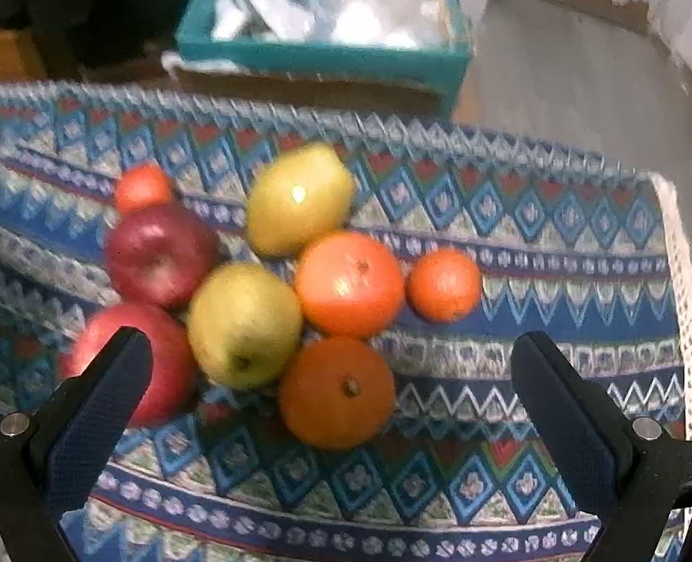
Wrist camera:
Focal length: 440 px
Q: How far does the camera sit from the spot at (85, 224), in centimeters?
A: 29.0 centimeters.
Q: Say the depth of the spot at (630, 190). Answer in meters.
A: 0.321 meters.
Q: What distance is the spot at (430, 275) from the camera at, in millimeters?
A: 266 millimeters.
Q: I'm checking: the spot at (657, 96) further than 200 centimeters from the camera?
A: Nope.
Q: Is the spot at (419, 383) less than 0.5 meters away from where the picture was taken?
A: Yep.
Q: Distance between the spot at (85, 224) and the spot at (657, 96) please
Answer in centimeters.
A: 150.7 centimeters.
